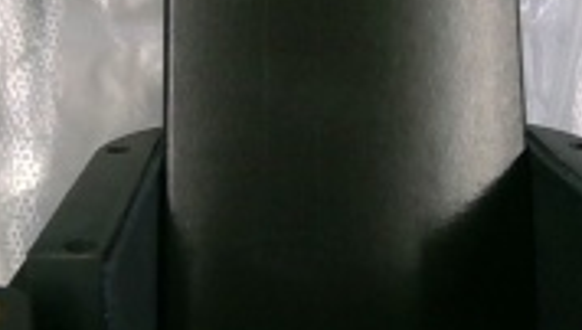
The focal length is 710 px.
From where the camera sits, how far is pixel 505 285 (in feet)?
0.295

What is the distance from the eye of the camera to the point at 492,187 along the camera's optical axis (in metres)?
0.092

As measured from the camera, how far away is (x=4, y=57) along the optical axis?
0.414 feet

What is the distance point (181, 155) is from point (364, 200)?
24 millimetres

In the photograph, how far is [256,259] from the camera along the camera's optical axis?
8.9cm

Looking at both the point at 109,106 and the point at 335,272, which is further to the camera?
the point at 109,106

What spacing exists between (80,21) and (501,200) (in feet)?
0.277

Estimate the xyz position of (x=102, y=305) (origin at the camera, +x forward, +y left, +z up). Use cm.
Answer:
(7.0, 1.8, -1.4)

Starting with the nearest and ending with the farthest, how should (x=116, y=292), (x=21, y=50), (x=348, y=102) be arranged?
(x=116, y=292) < (x=348, y=102) < (x=21, y=50)

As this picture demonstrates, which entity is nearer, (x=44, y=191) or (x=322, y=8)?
(x=322, y=8)

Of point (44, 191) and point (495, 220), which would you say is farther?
point (44, 191)

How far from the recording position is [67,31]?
13.1 centimetres

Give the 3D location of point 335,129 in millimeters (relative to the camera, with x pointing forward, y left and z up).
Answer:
(92, -6, 5)

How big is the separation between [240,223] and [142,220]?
0.044ft

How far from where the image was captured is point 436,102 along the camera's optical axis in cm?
9.3

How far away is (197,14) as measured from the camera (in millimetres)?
93

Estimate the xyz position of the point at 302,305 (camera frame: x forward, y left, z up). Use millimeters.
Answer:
(88, -1, -17)

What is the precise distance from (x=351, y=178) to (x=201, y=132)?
2.0cm

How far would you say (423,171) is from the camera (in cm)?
9.1

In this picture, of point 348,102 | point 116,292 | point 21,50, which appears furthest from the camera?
point 21,50

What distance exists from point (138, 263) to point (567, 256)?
0.162ft

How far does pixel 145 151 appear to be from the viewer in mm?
92
